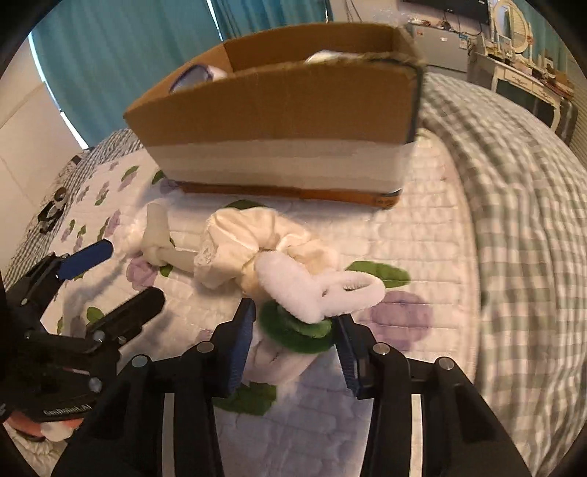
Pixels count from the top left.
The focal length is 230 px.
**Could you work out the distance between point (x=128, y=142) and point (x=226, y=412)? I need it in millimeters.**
606 millimetres

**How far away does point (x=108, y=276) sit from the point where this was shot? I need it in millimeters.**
187 millimetres

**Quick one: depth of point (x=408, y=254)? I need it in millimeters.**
138 millimetres

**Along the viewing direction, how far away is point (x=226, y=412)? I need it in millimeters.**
109 millimetres

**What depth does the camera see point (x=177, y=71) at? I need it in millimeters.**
158 millimetres

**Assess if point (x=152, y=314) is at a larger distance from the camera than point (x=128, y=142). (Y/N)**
N

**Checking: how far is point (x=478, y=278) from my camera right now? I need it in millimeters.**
109 millimetres

